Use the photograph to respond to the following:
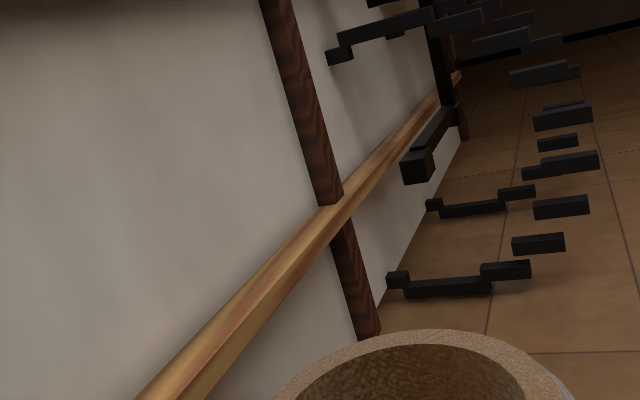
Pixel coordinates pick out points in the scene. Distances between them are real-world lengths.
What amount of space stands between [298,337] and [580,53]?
14.614 ft

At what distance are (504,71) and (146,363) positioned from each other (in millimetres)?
4715

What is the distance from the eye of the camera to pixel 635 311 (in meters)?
1.20

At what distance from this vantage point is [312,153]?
114.6cm

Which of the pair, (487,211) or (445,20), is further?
(487,211)

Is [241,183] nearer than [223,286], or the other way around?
[223,286]

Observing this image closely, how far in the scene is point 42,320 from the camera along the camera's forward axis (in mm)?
566

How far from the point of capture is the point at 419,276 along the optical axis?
1.63 metres

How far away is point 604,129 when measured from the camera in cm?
247.8

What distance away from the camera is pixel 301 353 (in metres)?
1.03

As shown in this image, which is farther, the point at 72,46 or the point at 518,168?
the point at 518,168

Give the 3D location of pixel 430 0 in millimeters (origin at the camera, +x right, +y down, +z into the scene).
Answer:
(332, -600, 1710)

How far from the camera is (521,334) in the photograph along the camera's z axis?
1229 millimetres

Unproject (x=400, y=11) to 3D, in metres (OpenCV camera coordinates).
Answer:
(0.289, -0.677, 2.042)

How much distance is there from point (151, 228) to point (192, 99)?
22.1 cm

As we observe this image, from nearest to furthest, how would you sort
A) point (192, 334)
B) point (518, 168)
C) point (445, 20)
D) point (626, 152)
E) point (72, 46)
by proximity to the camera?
point (72, 46) → point (192, 334) → point (445, 20) → point (626, 152) → point (518, 168)

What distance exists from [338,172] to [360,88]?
41.2 cm

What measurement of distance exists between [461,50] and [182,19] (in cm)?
605.4

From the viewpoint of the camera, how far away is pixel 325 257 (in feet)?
3.88

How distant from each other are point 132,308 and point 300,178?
0.52 meters

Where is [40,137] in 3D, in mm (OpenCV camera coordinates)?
(-292, -65, 594)

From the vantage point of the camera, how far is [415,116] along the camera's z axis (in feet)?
6.09

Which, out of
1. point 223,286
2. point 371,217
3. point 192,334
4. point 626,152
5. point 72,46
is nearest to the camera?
point 72,46
